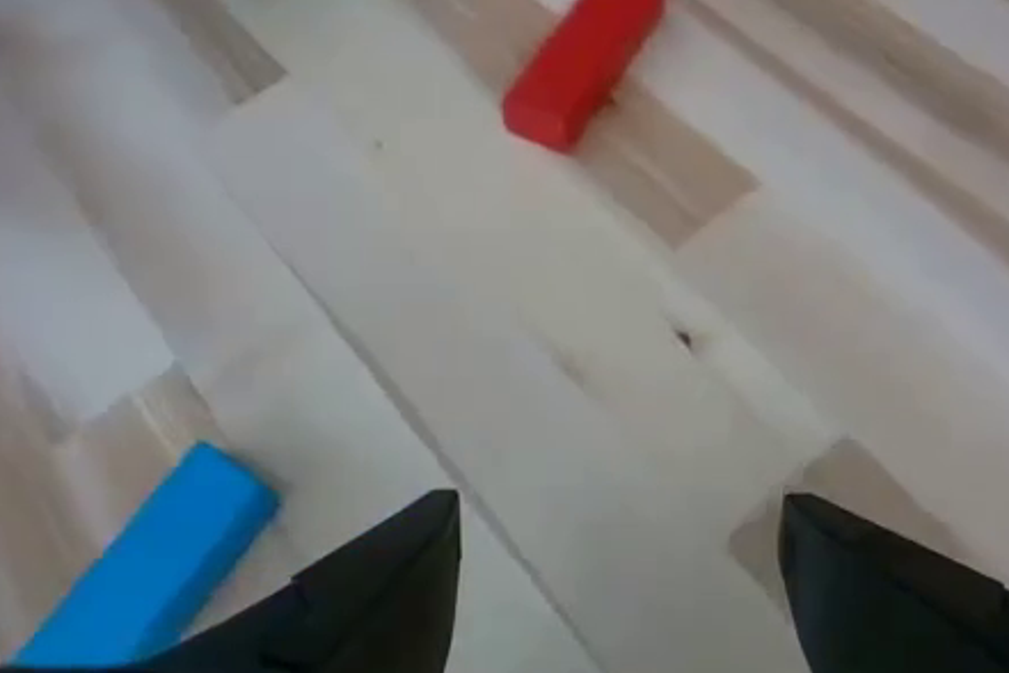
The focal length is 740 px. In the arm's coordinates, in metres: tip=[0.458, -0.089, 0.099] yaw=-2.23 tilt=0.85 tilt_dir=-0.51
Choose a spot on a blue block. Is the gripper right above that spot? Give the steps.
Blue block: pixel (131, 603)
Spot straight below the gripper: (653, 628)
Gap right in the picture ≈ -0.128 m
Gap up in the picture ≈ 0.005 m
Picture right, in the arm's axes = (cos(yaw), sin(yaw)) = (cos(-2.23), sin(-2.23)) = (-0.612, -0.790)
Picture up, in the arm's axes = (-sin(yaw), cos(yaw)) = (0.790, -0.612)
Move = gap right × picture right + gap up × picture up = -0.128 × (-0.612, -0.790) + 0.005 × (0.790, -0.612) = (0.082, 0.098) m
Target = tip + move = (0.458, -0.089) + (0.082, 0.098) = (0.540, 0.009) m
Distance to move = √(0.082² + 0.098²) = 0.128 m
Lined up (within 0.02 m)? 0.128 ≥ 0.02, so no
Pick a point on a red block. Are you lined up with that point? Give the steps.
Red block: pixel (563, 85)
Spot straight below the gripper: (653, 628)
Gap right in the picture ≈ -0.017 m
Gap up in the picture ≈ 0.166 m
Picture right, in the arm's axes = (cos(yaw), sin(yaw)) = (cos(-2.23), sin(-2.23)) = (-0.612, -0.790)
Picture up, in the arm's axes = (-sin(yaw), cos(yaw)) = (0.790, -0.612)
Move = gap right × picture right + gap up × picture up = -0.017 × (-0.612, -0.790) + 0.166 × (0.790, -0.612) = (0.142, -0.088) m
Target = tip + move = (0.458, -0.089) + (0.142, -0.088) = (0.600, -0.177) m
Distance to move = √(0.142² + (-0.088)²) = 0.167 m
Lined up (within 0.02 m)? 0.167 ≥ 0.02, so no
